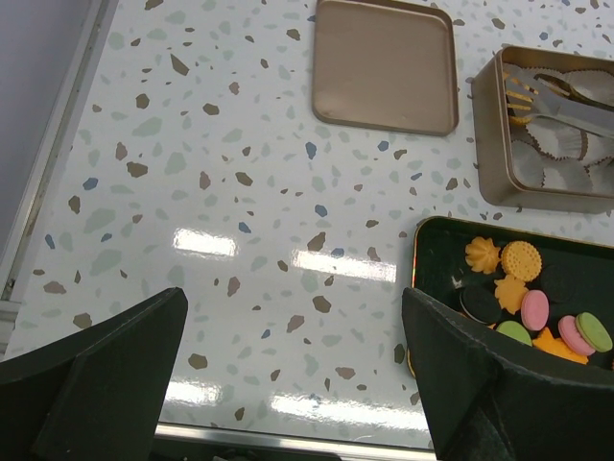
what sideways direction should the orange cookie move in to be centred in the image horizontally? Left
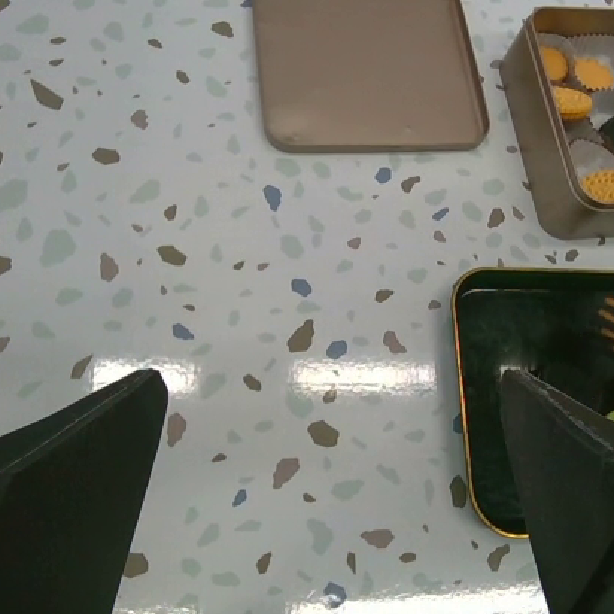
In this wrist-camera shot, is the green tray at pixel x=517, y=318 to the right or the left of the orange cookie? Left
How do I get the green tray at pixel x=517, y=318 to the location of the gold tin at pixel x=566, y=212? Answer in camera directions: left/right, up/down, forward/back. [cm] 3.9 cm to the right, 8.0 cm up, 0.4 cm forward
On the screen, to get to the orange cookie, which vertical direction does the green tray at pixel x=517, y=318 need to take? Up
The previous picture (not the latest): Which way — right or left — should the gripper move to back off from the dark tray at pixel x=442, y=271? Left
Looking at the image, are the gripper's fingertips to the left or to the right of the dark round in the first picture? Left
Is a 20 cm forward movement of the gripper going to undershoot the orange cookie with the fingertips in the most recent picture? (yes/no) Yes
